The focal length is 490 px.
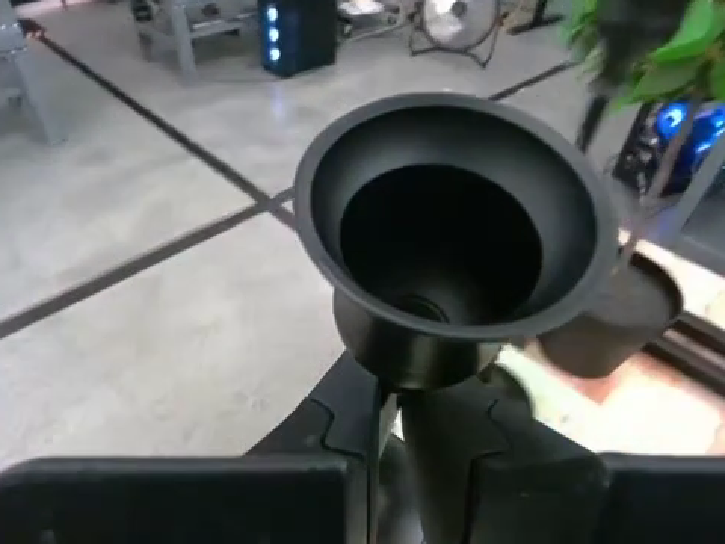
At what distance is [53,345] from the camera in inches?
62.65

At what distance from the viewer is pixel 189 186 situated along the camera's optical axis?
8.000ft

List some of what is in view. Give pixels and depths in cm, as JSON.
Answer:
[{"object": "cup", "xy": [423, 384], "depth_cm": 7.7}]

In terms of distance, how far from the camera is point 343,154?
78 millimetres

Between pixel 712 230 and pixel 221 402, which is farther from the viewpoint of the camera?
pixel 712 230

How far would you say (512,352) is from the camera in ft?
0.991

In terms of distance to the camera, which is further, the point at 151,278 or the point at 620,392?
the point at 151,278

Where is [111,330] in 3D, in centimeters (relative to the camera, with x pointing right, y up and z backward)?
(-87.2, -20.2, -165.6)

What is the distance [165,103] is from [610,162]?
2718 millimetres

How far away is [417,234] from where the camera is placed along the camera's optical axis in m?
0.096

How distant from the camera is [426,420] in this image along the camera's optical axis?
0.079m

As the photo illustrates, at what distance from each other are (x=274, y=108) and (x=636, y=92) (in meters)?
3.106

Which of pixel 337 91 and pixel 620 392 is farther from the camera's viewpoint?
pixel 337 91

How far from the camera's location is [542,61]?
154.30 inches

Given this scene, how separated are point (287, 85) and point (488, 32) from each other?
1626 millimetres

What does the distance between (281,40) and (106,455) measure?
3.035 m

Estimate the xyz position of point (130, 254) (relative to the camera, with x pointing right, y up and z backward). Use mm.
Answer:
(-965, 72, -1998)

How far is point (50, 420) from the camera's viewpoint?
1.373 meters
